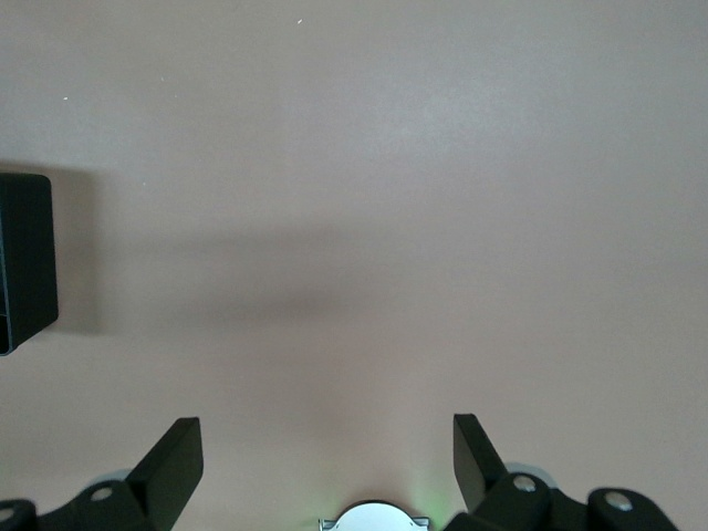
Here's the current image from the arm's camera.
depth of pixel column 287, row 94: 57.6 centimetres
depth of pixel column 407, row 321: 64.8 centimetres
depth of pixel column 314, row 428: 69.8 centimetres
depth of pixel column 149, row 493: 11.4 centimetres
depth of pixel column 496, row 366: 66.1 centimetres
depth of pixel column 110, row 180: 61.0 centimetres
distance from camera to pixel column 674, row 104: 56.3 centimetres
